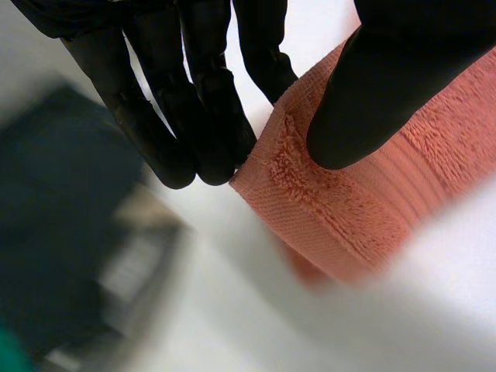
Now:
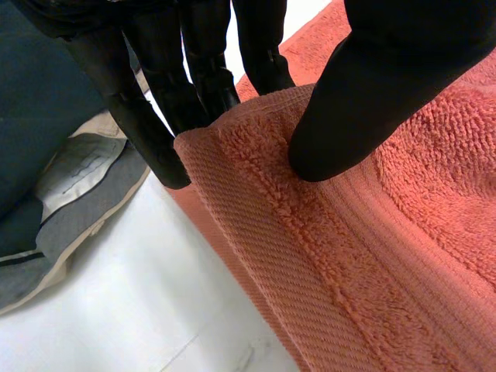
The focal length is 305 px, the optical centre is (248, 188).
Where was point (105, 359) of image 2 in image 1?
out of view
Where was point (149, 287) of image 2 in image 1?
[233, 354]
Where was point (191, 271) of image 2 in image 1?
[265, 333]
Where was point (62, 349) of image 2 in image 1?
out of view
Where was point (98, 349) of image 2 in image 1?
out of view
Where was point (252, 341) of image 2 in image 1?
out of view
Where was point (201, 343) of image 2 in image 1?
out of view
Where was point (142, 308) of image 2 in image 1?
out of view
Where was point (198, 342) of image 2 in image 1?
out of view
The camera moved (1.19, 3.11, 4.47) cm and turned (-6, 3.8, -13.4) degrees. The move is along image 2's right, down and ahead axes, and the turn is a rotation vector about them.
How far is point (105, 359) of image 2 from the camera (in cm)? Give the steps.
Same point in image 1: out of view, so can't triangulate
Depth ≈ 19.0 cm
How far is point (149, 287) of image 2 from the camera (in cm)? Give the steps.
Same point in image 1: (233, 354)
Lens distortion: small
With the camera's turn undone = (233, 354) rotated by (6, -3.8, 13.4) degrees = (181, 306)
Parallax in x = 181 - 149 = 32 px
Pixels from centre = 181 - 248 = -67 px
Depth = (focal length * move right - pixels from centre * move ahead) / parallax = (305 * 1.19 - (-67) * 4.47) / 32 = (362.95 - (-299.49)) / 32 = 662.44 / 32 = 20.7 cm
